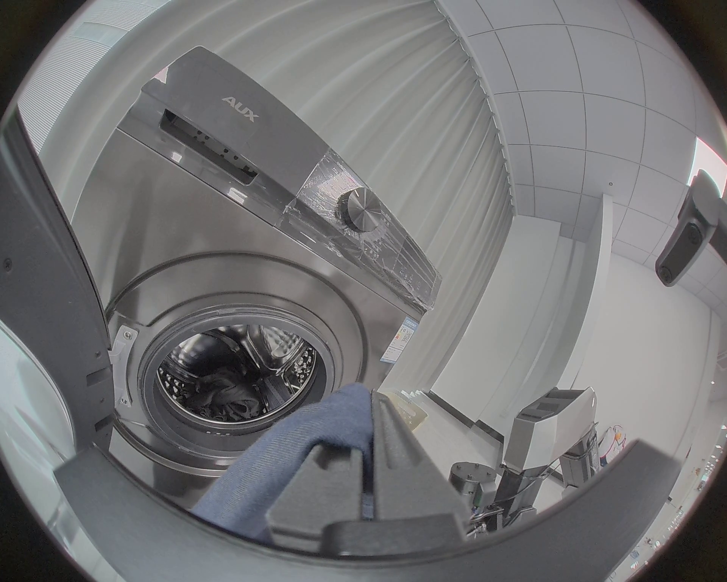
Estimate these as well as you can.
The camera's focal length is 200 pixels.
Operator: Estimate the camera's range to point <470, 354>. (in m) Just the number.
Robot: 2.20
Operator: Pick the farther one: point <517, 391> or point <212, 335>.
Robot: point <517, 391>
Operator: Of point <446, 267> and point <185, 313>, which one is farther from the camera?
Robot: point <446, 267>
